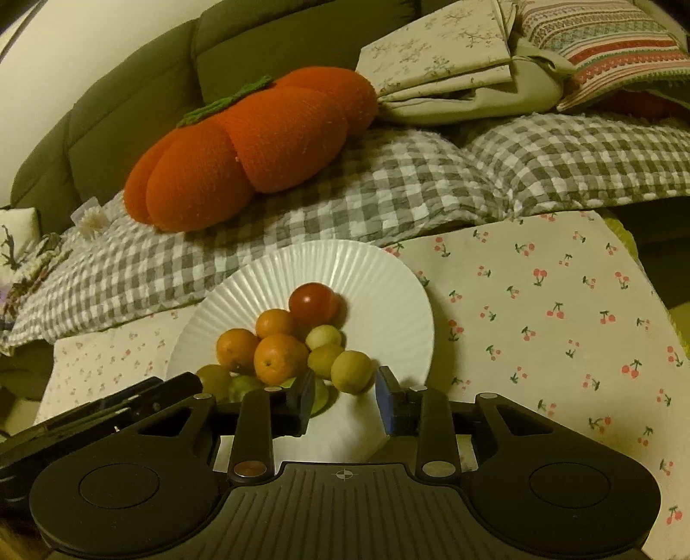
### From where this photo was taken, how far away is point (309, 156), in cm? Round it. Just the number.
29

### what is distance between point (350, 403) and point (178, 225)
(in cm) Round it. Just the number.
26

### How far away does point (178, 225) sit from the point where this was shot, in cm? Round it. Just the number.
31

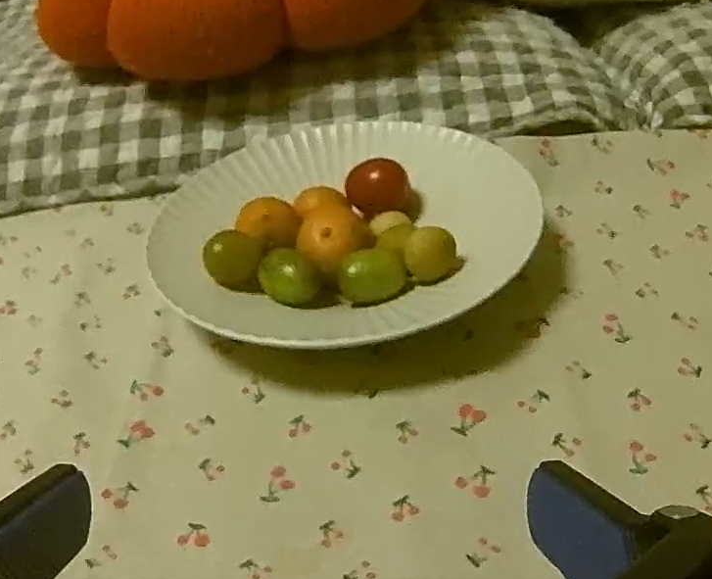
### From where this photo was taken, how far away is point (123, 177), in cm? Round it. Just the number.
49

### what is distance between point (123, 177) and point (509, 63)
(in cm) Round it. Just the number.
29

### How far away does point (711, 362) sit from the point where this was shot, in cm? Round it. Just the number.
32

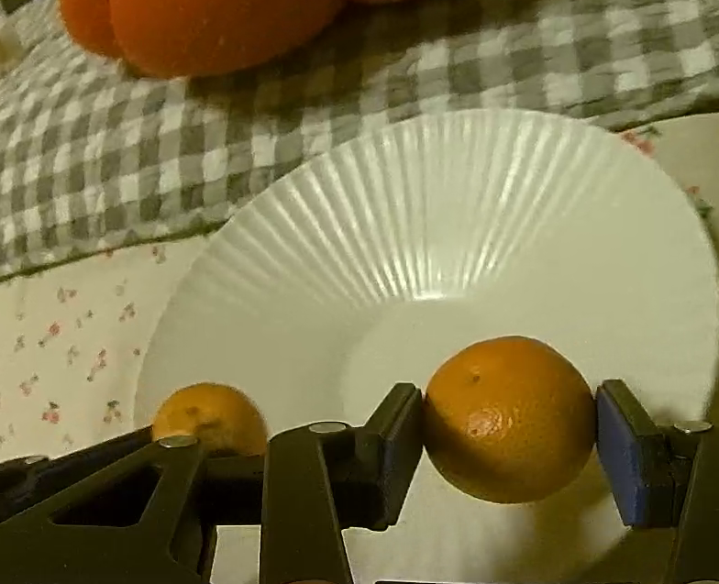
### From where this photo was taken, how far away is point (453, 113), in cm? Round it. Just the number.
28

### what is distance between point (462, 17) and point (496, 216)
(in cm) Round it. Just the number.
12

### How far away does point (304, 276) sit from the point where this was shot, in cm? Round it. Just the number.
29

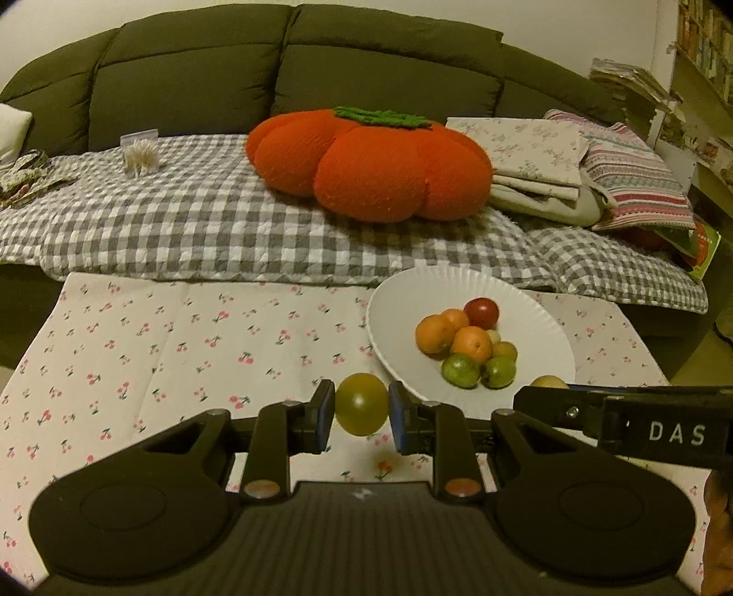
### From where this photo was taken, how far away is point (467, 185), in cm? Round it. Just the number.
39

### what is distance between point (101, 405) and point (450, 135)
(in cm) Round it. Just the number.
54

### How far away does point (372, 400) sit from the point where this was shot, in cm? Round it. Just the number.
15

